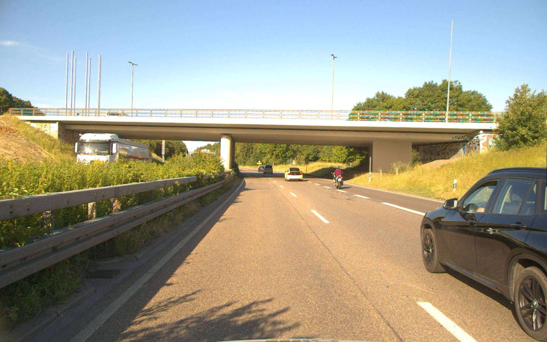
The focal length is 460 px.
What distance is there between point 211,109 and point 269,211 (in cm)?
4053

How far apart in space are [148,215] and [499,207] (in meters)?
6.17

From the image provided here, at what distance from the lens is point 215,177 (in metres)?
24.5

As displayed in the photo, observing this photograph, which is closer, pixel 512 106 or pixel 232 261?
pixel 232 261

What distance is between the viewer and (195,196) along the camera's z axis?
15.6m

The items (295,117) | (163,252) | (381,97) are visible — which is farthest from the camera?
(381,97)

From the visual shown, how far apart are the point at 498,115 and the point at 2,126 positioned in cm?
5841

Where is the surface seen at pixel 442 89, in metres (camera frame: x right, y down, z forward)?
(26.41, -12.09, 73.82)

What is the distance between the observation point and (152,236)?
903 centimetres

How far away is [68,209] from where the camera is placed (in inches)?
277

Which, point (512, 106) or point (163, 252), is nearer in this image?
point (163, 252)

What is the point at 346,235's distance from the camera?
10.5 meters

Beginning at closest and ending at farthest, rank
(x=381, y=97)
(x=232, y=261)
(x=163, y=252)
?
(x=232, y=261) < (x=163, y=252) < (x=381, y=97)

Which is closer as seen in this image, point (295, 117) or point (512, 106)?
point (512, 106)

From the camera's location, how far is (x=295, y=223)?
41.7 ft

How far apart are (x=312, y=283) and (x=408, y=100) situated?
75.5 metres

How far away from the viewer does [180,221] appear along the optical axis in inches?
468

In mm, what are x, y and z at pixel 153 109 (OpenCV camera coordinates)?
(-15703, -7072, 58042)

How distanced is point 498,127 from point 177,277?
1611 inches

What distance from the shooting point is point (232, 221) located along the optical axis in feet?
42.6

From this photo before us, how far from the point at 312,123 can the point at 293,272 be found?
4427cm

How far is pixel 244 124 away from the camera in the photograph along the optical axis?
178 feet

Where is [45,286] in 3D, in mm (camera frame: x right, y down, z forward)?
(-2452, 1186, 4850)
